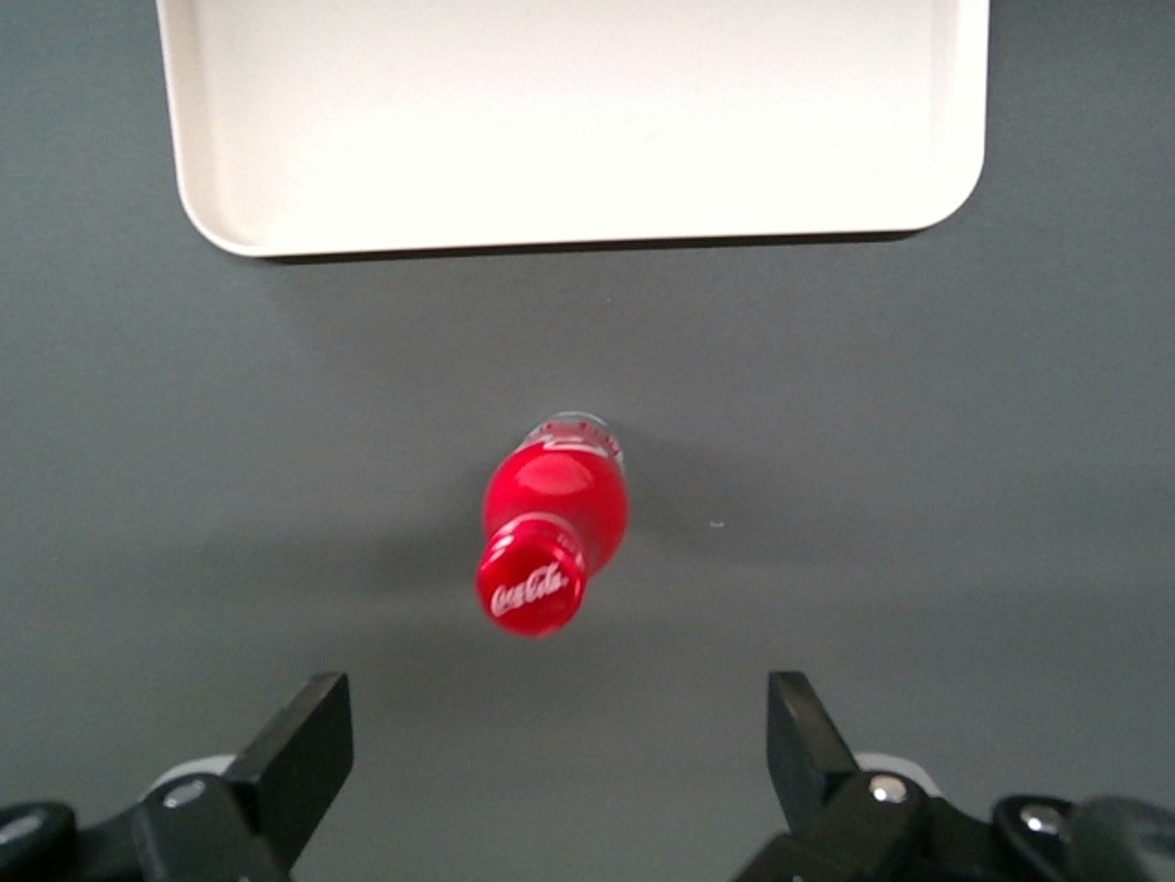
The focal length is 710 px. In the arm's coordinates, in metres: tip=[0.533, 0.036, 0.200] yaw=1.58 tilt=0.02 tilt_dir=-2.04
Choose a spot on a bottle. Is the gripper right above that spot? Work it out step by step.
Bottle: at (557, 500)
Where the gripper would land: (561, 632)
Error right in the picture: about -0.003 m
Error up in the picture: about 0.028 m
Picture right, in the arm's axes = (cos(yaw), sin(yaw)) = (cos(1.58), sin(1.58)) = (-0.009, 1.000)
Picture up, in the arm's axes = (-sin(yaw), cos(yaw)) = (-1.000, -0.009)
Move = error right * picture right + error up * picture up = -0.003 * (-0.009, 1.000) + 0.028 * (-1.000, -0.009) = (-0.028, -0.003) m
Target = tip + move = (0.533, 0.036) + (-0.028, -0.003) = (0.505, 0.033) m
Distance to move = sqrt((-0.028)^2 + (-0.003)^2) = 0.028 m
Lined up (within 0.02 m)? 0.028 >= 0.02, so no
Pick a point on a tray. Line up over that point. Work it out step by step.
Tray: at (349, 124)
Where the gripper would land: (561, 632)
Error right in the picture: about -0.109 m
Error up in the picture: about 0.185 m
Picture right, in the arm's axes = (cos(yaw), sin(yaw)) = (cos(1.58), sin(1.58)) = (-0.009, 1.000)
Picture up, in the arm's axes = (-sin(yaw), cos(yaw)) = (-1.000, -0.009)
Move = error right * picture right + error up * picture up = -0.109 * (-0.009, 1.000) + 0.185 * (-1.000, -0.009) = (-0.184, -0.111) m
Target = tip + move = (0.533, 0.036) + (-0.184, -0.111) = (0.349, -0.075) m
Distance to move = sqrt((-0.184)^2 + (-0.111)^2) = 0.215 m
Lined up to begin with (within 0.02 m)? 0.215 >= 0.02, so no
